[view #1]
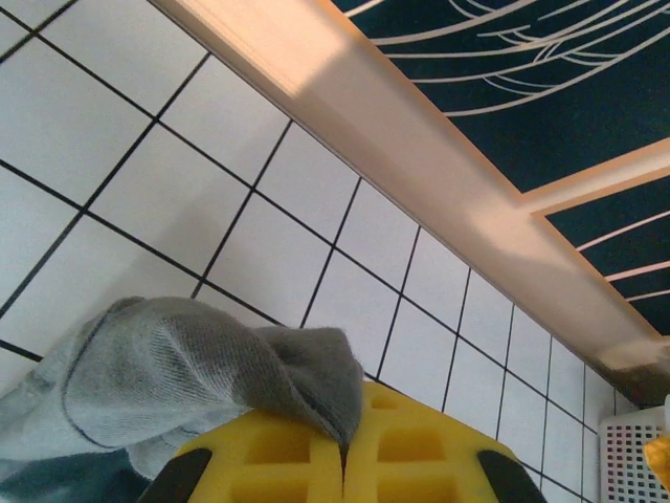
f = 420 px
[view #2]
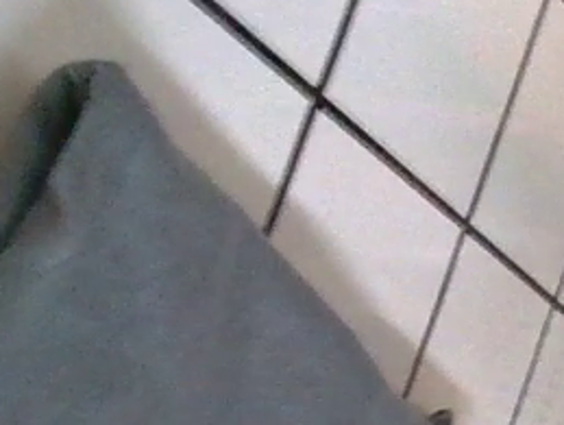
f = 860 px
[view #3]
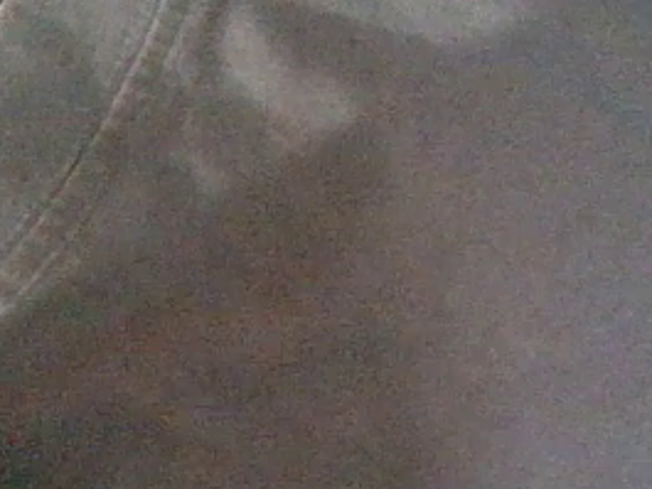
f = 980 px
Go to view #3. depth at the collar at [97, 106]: 18 cm.
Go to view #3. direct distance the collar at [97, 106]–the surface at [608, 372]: 13 cm.
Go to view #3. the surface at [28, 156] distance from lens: 18 cm.
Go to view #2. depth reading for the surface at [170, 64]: 20 cm.
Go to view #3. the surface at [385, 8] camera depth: 20 cm.
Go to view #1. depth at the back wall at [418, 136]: 43 cm.
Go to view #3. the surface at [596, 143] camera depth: 22 cm.
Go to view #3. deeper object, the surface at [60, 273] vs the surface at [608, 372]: The surface at [608, 372].
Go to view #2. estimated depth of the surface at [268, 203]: 23 cm.
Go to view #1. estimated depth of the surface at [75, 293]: 28 cm.
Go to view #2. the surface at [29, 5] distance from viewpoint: 17 cm.
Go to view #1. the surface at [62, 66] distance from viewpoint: 31 cm.
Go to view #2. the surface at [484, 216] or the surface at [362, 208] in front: The surface at [362, 208].
